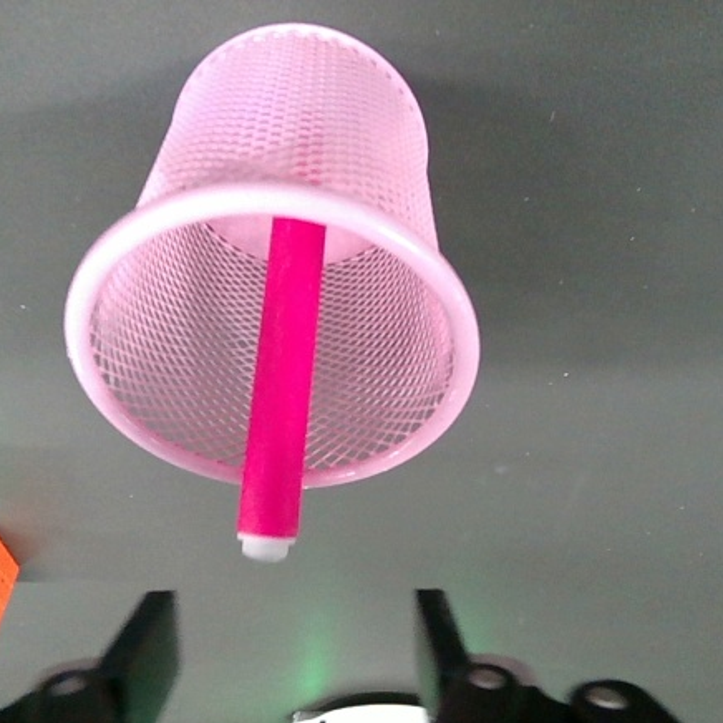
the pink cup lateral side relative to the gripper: Right.
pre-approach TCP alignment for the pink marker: Left: 2 mm, then up: 70 mm.
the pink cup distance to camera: 130 mm.
